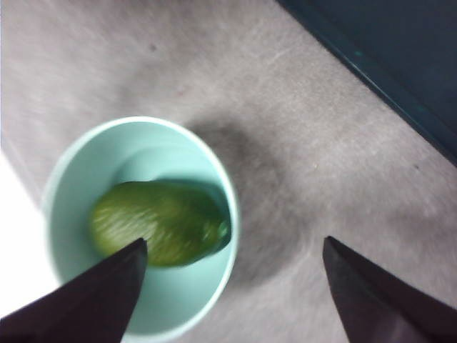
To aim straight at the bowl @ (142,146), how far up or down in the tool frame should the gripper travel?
up 10 mm
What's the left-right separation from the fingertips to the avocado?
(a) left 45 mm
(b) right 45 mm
a
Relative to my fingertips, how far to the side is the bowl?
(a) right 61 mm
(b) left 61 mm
b
